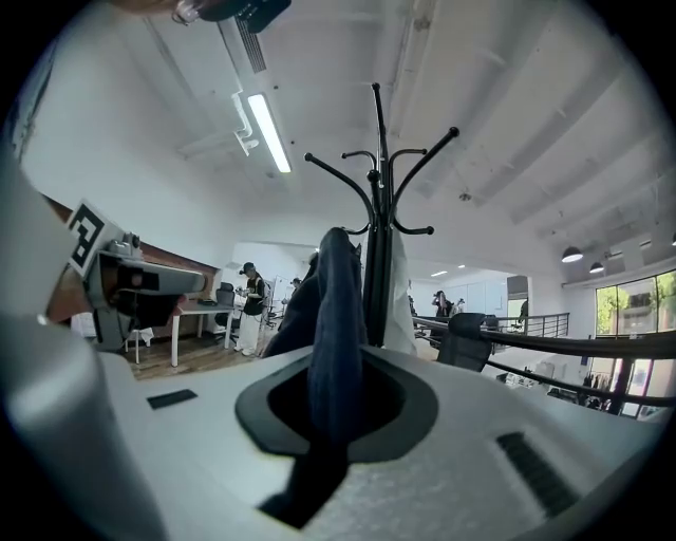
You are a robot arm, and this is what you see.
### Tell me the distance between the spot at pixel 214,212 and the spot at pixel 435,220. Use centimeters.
Approximately 457.3 centimeters

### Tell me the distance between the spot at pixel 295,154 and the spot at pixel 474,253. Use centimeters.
Approximately 424.9 centimeters

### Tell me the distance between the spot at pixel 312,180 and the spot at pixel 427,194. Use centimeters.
Approximately 251.7 centimeters

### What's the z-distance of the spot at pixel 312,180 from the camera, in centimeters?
Approximately 301.7 centimeters

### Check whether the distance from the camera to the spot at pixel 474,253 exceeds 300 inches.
Nope

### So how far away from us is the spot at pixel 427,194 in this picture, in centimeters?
Approximately 309.1 centimeters

